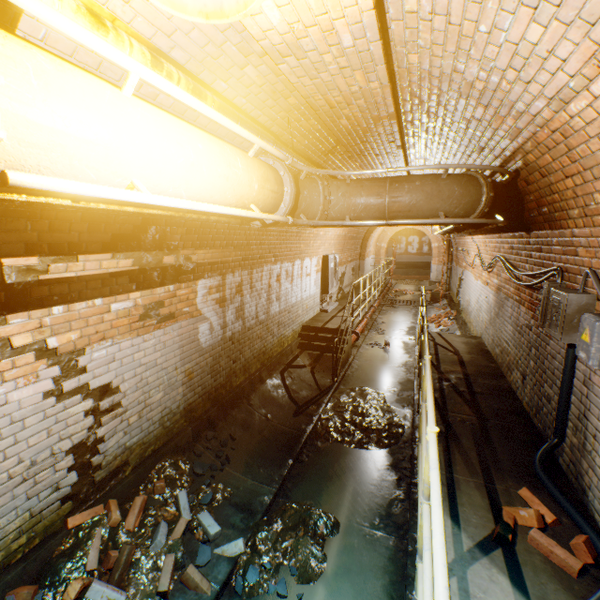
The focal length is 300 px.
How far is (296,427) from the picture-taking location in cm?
529

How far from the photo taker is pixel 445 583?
3.34ft

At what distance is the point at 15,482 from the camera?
2520mm

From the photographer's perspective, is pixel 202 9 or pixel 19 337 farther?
pixel 19 337

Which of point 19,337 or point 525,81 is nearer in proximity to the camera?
point 525,81

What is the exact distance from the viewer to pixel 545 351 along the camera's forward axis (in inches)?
147

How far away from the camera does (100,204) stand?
5.19ft

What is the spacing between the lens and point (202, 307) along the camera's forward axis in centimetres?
456

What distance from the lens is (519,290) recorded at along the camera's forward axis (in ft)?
15.5

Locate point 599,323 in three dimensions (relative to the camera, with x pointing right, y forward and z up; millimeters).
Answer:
(2363, 2367, -189)

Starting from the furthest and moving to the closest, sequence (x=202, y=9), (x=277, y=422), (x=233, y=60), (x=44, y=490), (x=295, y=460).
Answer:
1. (x=277, y=422)
2. (x=295, y=460)
3. (x=44, y=490)
4. (x=233, y=60)
5. (x=202, y=9)

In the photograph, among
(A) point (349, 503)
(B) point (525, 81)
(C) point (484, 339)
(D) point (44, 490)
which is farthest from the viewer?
(C) point (484, 339)

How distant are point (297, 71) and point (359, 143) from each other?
2.09 m

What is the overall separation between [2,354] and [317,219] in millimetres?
2958

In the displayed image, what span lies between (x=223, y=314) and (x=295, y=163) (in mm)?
3086

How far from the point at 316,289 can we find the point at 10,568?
8206 millimetres

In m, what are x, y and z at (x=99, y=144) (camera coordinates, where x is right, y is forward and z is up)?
(-0.74, 1.11, 0.57)

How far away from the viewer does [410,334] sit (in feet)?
35.9

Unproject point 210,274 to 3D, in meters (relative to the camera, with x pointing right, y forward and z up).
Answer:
(-1.38, 4.61, 0.40)

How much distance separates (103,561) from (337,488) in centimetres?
273

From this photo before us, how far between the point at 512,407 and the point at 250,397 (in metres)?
4.25

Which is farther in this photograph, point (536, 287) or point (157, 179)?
point (536, 287)

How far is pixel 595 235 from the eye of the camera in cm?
252
